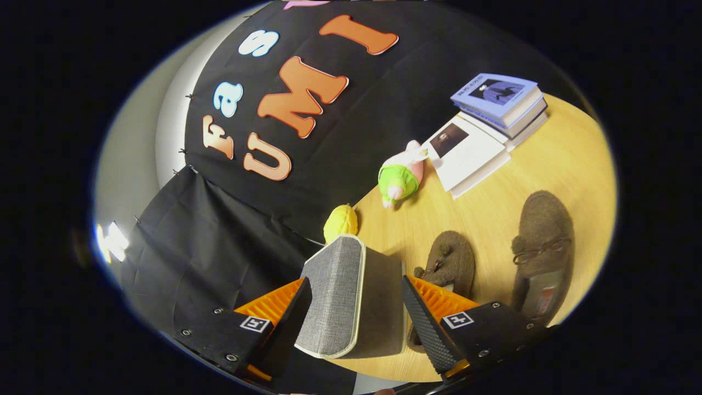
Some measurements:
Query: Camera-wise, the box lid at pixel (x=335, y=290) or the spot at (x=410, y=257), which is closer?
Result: box lid at pixel (x=335, y=290)
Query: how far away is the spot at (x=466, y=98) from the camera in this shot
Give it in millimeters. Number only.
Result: 305
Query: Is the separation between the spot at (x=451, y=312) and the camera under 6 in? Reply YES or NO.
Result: YES
